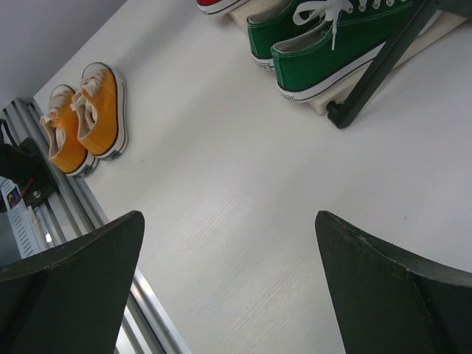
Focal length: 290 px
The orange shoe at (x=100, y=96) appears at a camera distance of 52.8 centimetres.
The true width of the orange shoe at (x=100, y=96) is 7.9 centimetres.
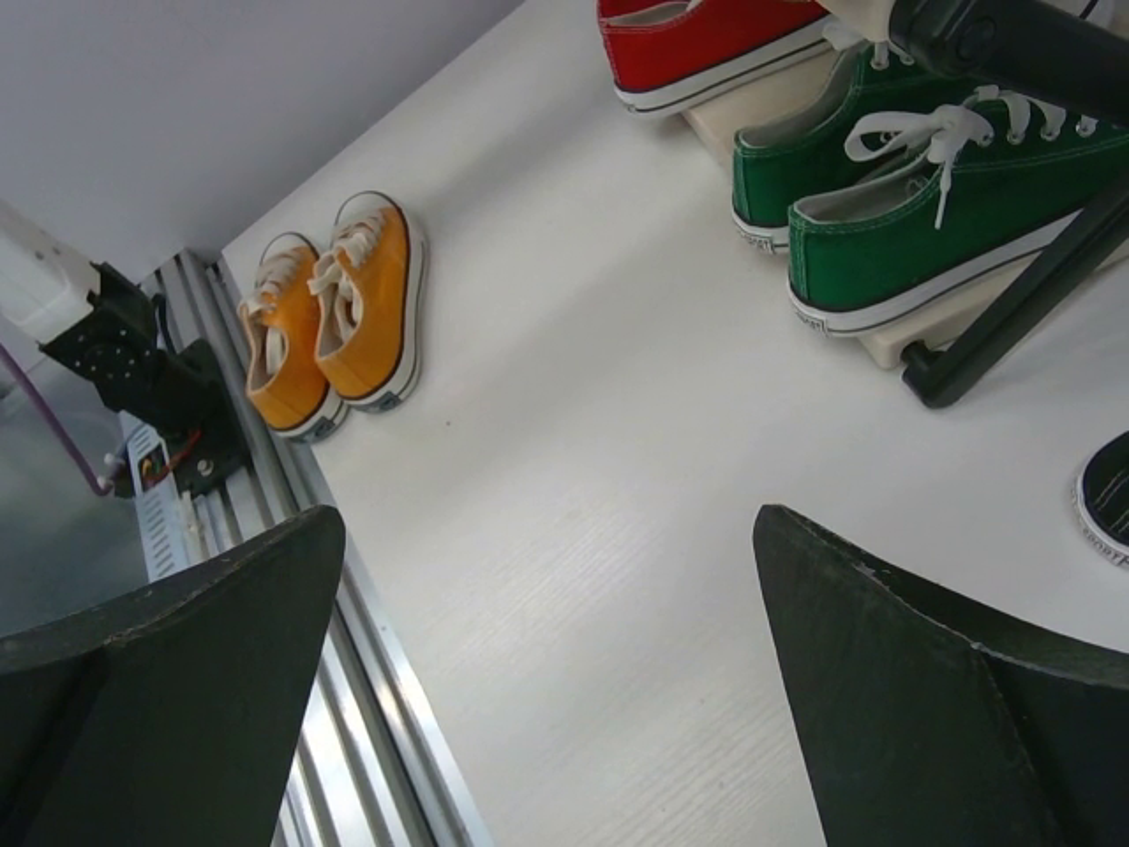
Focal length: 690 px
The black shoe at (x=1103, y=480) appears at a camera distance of 30.0 centimetres.
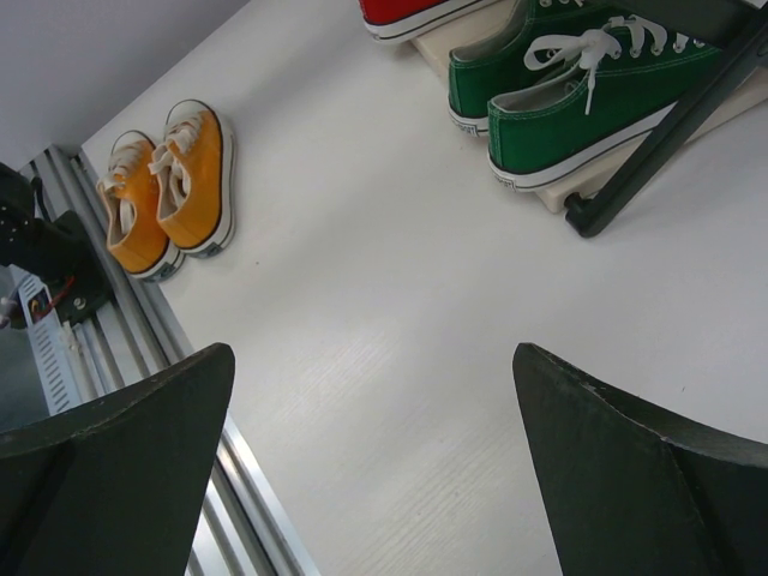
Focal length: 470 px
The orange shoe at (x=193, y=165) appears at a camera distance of 52.2 centimetres.
